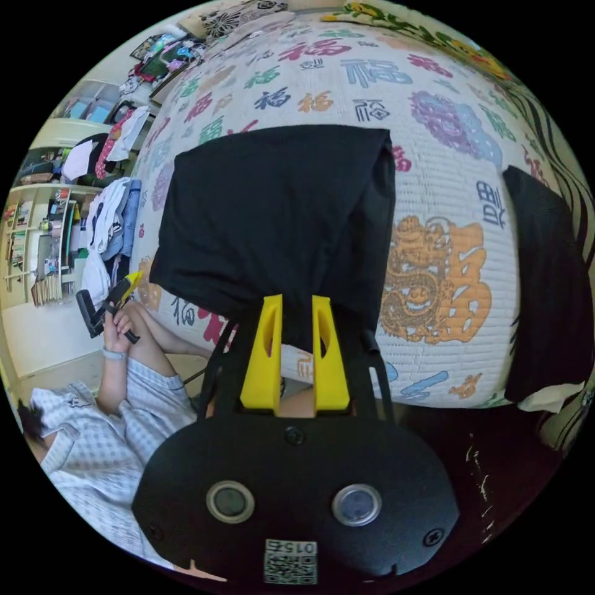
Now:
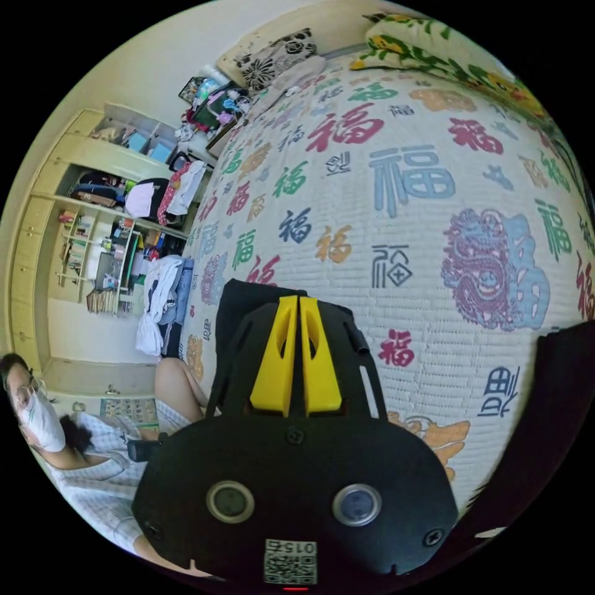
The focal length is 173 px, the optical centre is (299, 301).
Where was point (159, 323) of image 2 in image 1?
[105, 257]
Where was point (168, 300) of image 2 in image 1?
[114, 224]
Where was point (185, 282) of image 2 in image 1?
[132, 206]
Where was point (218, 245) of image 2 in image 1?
[174, 148]
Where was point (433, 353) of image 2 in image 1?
[425, 159]
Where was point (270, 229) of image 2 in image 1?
[243, 108]
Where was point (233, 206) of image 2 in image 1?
[192, 113]
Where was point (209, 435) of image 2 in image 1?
on the gripper
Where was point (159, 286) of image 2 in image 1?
[104, 208]
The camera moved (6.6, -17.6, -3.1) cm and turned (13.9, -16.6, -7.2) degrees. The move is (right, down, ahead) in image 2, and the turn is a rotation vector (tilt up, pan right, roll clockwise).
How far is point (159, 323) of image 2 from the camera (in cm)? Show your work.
Match in image 1: (105, 257)
Lens distortion: too large to triangulate
Depth ≈ 52.1 cm
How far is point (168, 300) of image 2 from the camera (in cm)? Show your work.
Match in image 1: (114, 224)
Lens distortion: too large to triangulate
Depth ≈ 49.3 cm
